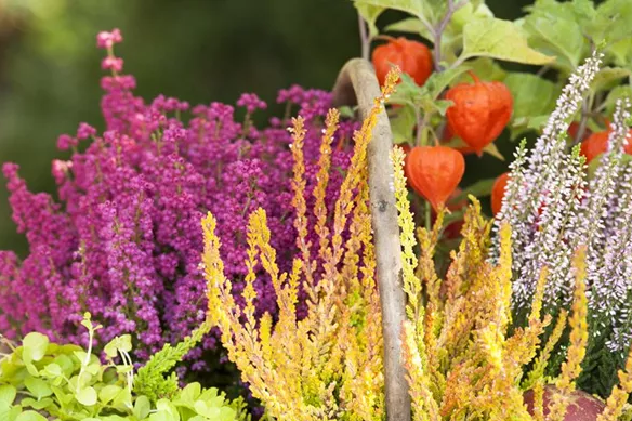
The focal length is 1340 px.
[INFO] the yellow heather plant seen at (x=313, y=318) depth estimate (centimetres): 78.8
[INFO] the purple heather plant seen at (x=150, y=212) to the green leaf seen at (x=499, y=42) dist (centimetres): 26.6
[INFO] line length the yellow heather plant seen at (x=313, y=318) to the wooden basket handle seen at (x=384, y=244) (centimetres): 6.3
